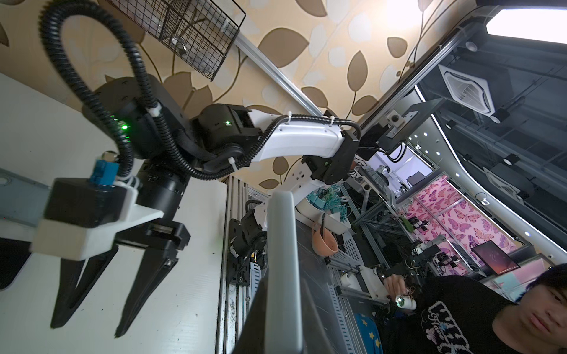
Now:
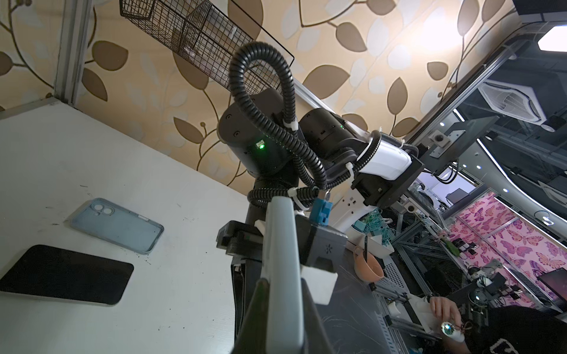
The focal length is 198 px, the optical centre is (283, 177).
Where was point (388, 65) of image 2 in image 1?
[348, 35]
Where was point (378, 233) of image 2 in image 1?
[337, 210]
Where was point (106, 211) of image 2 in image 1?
[1, 182]
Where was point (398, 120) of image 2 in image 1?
[357, 97]
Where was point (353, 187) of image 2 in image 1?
[303, 161]
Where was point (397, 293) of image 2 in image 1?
[350, 265]
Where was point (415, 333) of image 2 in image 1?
[363, 300]
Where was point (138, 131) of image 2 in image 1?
[59, 90]
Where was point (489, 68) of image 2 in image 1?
[444, 49]
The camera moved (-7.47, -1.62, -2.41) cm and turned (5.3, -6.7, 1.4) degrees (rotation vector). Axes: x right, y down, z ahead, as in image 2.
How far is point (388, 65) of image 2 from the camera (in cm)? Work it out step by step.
Same point in image 1: (348, 35)
Lens distortion: small, but non-square pixels can throw off triangulation
Depth by eye ≈ 62.1 cm
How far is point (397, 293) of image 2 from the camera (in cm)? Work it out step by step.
Same point in image 1: (350, 265)
Lens distortion: small, but non-square pixels can throw off triangulation
Depth by eye ≈ 90.8 cm
